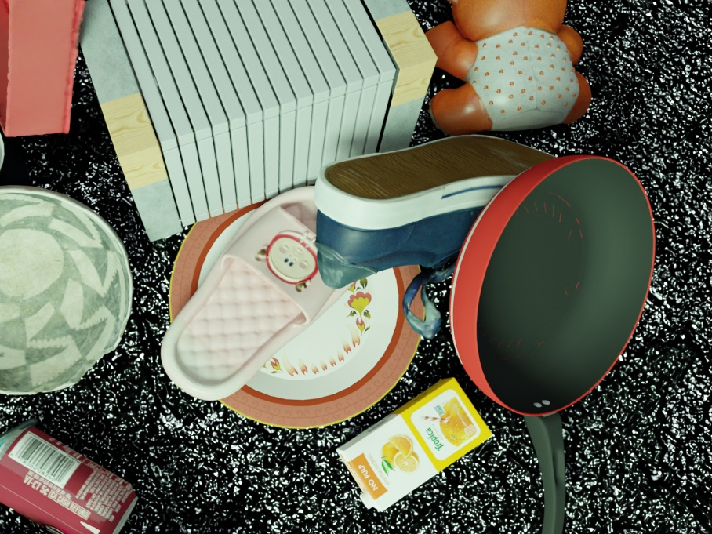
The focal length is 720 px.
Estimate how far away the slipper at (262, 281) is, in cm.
61.1
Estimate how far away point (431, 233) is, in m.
0.56
